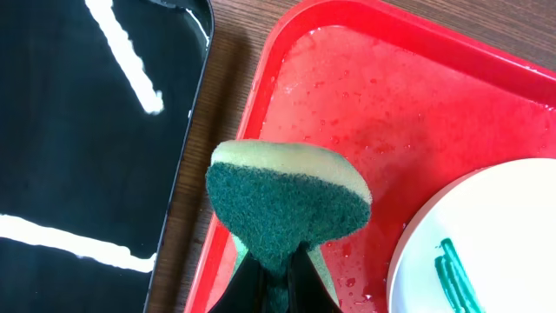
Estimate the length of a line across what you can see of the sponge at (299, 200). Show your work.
Real size ≈ 4.3 cm
Edge pixels: (237, 236), (354, 169)
Size in pixels = √((354 − 237)² + (236 − 169)²) = 135 px
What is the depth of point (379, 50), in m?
0.18
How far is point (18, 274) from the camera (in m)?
0.18
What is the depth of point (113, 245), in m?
0.18
